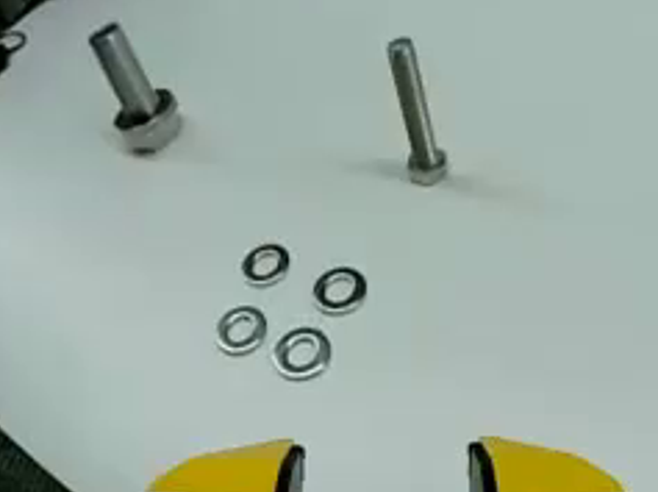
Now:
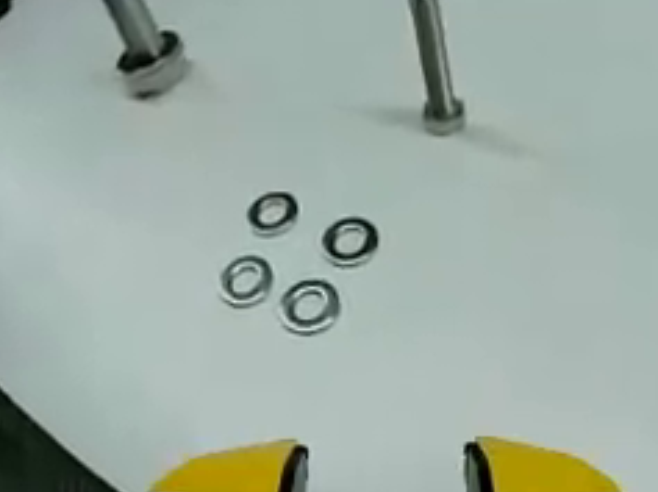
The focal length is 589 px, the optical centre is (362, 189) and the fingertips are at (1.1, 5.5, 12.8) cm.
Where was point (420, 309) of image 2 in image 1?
[408, 348]
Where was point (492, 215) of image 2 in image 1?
[476, 259]
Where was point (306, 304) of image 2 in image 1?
[299, 352]
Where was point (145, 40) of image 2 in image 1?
[140, 98]
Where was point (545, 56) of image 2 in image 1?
[525, 102]
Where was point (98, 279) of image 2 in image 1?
[96, 329]
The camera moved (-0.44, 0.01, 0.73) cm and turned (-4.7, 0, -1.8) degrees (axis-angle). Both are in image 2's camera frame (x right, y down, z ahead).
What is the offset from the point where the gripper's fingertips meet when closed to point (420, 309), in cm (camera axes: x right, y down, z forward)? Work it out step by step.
Match in image 1: (408, 348)
Lens distortion: small
With the camera's turn undone = (408, 348) rotated by (4.7, 0, 1.8) degrees = (403, 299)
Parallax in x = 403 − 420 = -17 px
Pixels from centre = 403 − 362 = 41 px
Depth = (focal length × move right − pixels from centre × move ahead) / parallax = (589 × (-0.44) − 41 × 0.73) / (-17) = (-259.16 − 29.93) / (-17) = -289.09 / (-17) = 17.0 cm
Right of the camera = (x − centre x) × depth / focal length = (420 − 362) × 17.0 / 589 = 1.7 cm
Down from the camera = (y − centre y) × depth / focal length = (309 − 189) × 17.0 / 589 = 3.5 cm
Offset = (right, down, depth) − fingertips = (1.7, 3.5, 17.0) − (1.1, 5.5, 12.8) = (0.6, -2.0, 4.2) cm
Is that point where the fingertips would close? no
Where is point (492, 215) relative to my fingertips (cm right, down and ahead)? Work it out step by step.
Match in image 1: (476, 259)
Lens distortion: small
With the camera's turn undone = (476, 259) rotated by (4.7, 0, 1.8) degrees = (474, 214)
Parallax in x = 474 − 492 = -18 px
Pixels from centre = 474 − 362 = 112 px
Depth = (focal length × move right − pixels from centre × move ahead) / parallax = (589 × (-0.44) − 112 × 0.73) / (-18) = (-259.16 − 81.76) / (-18) = -340.92 / (-18) = 18.9 cm
Right of the camera = (x − centre x) × depth / focal length = (492 − 362) × 18.9 / 589 = 4.2 cm
Down from the camera = (y − centre y) × depth / focal length = (215 − 189) × 18.9 / 589 = 0.8 cm
Offset = (right, down, depth) − fingertips = (4.2, 0.8, 18.9) − (1.1, 5.5, 12.8) = (3.1, -4.7, 6.1) cm
Is that point where the fingertips would close? no
